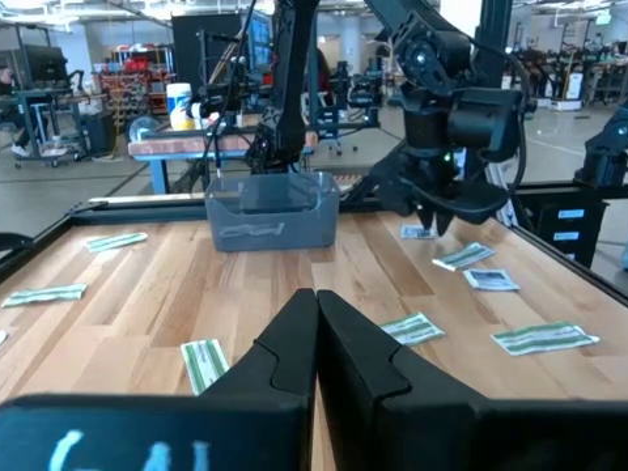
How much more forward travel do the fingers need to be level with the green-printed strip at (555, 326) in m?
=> 0.266
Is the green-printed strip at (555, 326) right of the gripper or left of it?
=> right
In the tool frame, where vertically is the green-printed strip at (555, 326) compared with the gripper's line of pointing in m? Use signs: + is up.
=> -0.167
